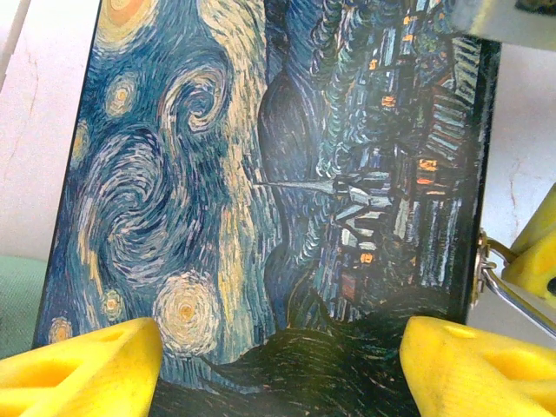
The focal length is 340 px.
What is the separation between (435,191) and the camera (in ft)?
0.284

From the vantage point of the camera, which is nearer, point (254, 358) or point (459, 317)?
point (459, 317)

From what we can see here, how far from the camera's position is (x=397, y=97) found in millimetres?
92

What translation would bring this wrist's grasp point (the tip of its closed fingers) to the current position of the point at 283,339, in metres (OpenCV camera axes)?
(0.000, 0.005, 0.010)

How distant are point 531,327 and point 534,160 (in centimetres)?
7.4

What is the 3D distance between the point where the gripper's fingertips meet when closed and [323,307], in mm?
14

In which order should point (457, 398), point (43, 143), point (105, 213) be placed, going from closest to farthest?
1. point (457, 398)
2. point (105, 213)
3. point (43, 143)

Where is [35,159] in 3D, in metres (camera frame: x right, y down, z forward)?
(-0.228, -0.044, 0.316)

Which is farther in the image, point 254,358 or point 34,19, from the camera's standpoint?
point 34,19

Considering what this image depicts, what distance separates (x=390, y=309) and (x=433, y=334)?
1.3 centimetres

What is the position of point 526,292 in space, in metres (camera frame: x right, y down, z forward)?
(0.072, 0.025, 0.099)

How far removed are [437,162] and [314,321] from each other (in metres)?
0.055

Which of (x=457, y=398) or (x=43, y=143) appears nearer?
(x=457, y=398)

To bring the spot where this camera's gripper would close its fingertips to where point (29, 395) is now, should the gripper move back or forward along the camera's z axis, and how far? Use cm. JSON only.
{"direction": "back", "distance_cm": 3.5}

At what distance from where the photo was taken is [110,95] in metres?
0.141

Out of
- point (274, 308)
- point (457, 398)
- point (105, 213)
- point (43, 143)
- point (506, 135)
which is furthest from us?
point (43, 143)

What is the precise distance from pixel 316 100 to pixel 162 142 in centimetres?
6.0

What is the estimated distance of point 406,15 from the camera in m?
0.093

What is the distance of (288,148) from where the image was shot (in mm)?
106

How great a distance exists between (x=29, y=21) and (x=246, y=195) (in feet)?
1.267

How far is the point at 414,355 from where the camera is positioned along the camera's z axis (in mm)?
90

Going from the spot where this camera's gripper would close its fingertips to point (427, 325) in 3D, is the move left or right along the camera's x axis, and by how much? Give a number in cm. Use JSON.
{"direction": "right", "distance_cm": 3.5}

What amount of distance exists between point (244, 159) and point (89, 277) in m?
0.084

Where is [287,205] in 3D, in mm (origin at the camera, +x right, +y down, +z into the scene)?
(3, 0, 104)

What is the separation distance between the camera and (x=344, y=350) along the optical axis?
0.095 metres

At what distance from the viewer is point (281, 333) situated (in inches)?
4.07

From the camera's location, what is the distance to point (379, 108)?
3.70 inches
